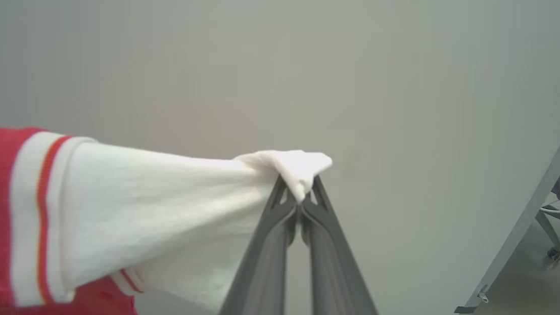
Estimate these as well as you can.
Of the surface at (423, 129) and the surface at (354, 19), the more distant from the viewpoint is the surface at (423, 129).
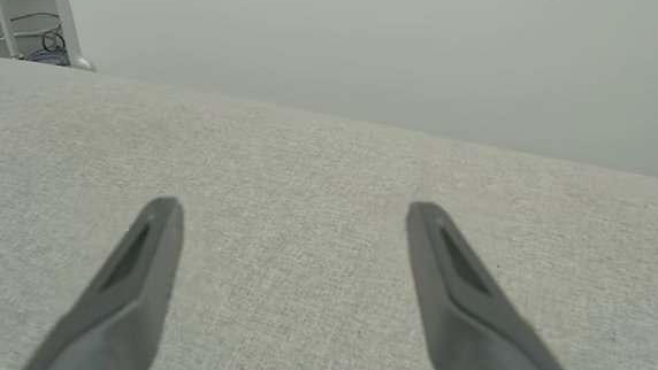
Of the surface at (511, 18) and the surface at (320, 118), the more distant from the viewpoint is the surface at (511, 18).
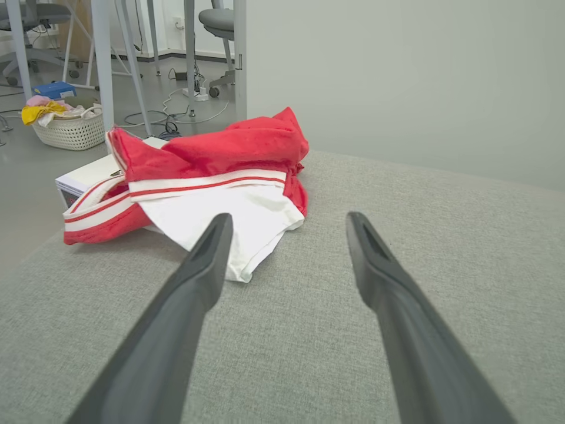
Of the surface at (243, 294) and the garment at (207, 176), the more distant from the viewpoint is the garment at (207, 176).
